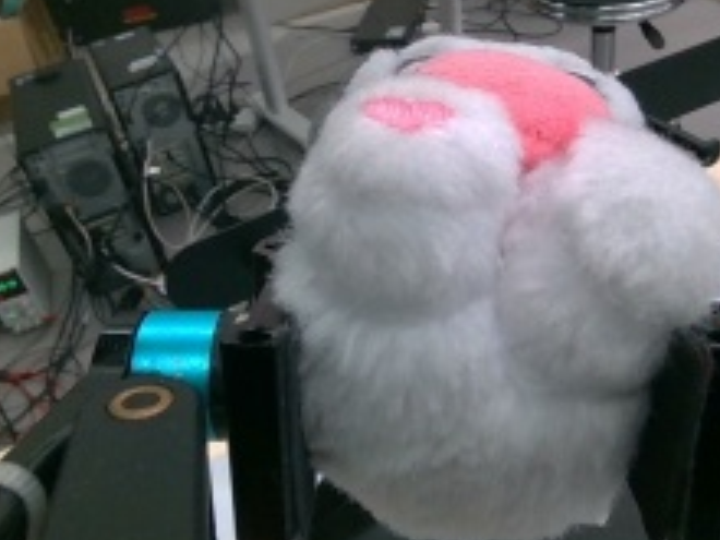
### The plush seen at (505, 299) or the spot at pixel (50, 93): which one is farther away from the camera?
The spot at pixel (50, 93).

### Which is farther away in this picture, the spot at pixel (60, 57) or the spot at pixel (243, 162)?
The spot at pixel (60, 57).

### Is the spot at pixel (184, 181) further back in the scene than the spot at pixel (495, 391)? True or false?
True.

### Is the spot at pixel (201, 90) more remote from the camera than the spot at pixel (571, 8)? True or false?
True.

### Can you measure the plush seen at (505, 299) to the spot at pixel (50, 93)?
About 5.1 ft.

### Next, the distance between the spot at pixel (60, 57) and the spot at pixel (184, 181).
About 3.4 ft.

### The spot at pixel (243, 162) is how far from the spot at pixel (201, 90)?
About 1.5 ft.

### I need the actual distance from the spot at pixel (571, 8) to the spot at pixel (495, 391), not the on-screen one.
About 4.3 ft.

